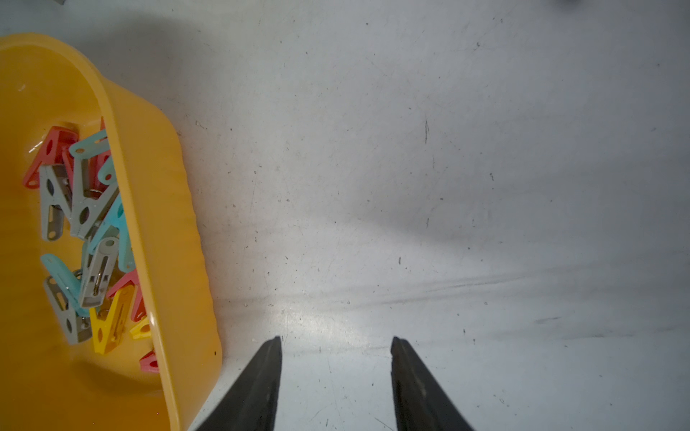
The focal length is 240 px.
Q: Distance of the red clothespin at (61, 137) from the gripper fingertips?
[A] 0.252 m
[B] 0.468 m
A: A
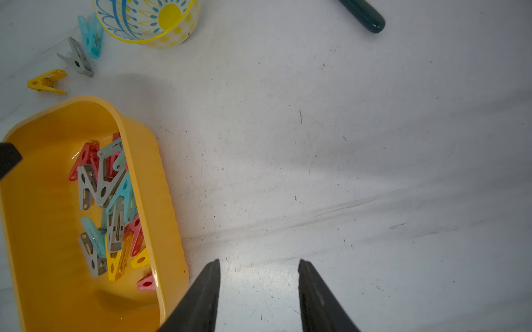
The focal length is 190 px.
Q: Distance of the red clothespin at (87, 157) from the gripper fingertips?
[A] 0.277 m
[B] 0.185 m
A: A
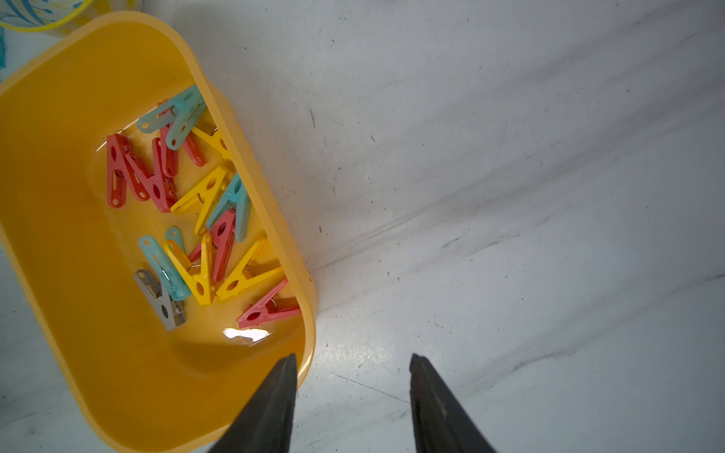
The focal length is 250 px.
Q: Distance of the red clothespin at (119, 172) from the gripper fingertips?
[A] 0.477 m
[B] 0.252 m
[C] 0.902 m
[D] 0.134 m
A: B
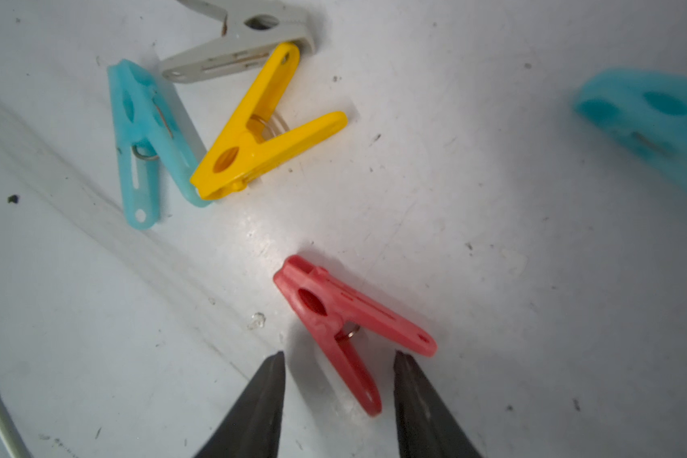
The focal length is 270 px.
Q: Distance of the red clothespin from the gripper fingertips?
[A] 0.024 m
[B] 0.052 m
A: A
